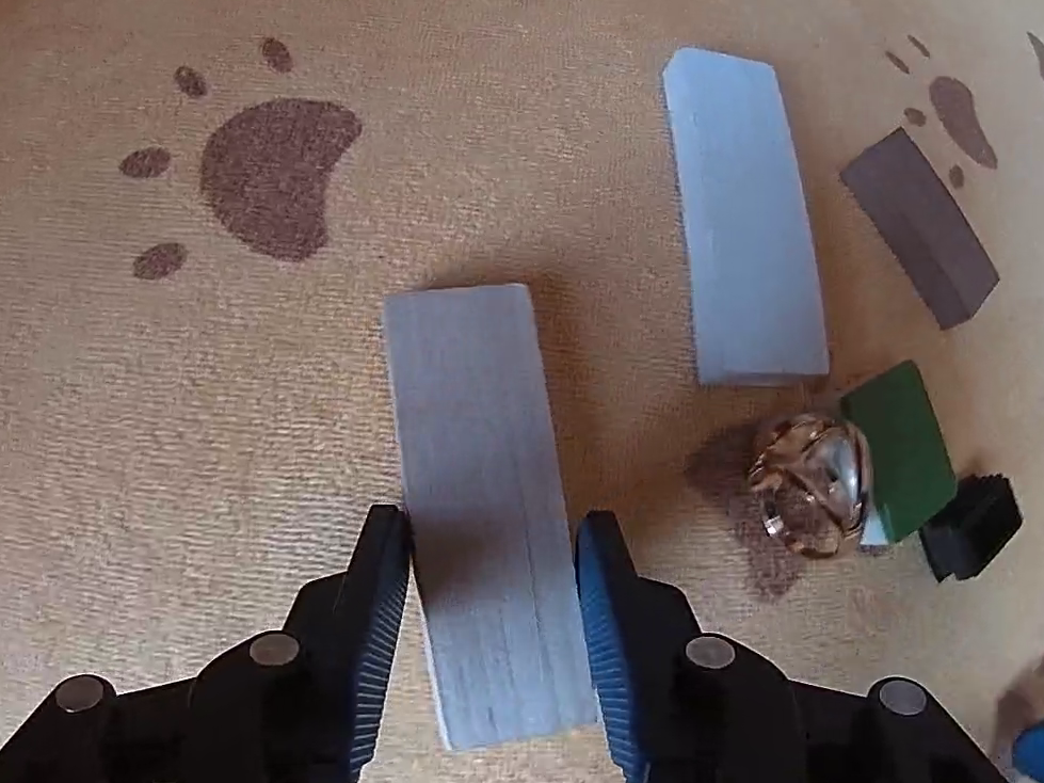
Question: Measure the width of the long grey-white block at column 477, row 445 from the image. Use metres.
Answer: About 0.03 metres

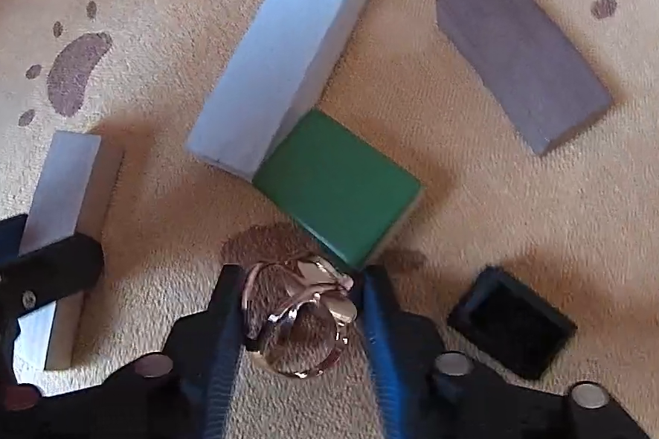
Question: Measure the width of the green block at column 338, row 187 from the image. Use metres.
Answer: About 0.03 metres

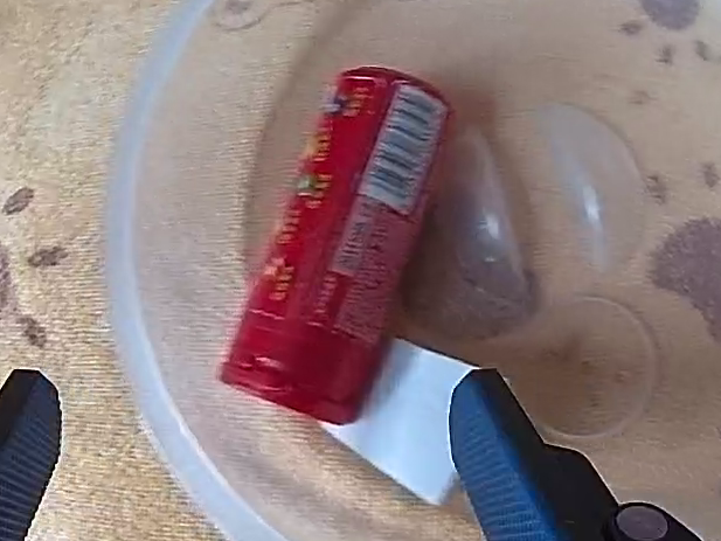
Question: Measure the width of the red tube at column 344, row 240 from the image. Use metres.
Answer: About 0.03 metres

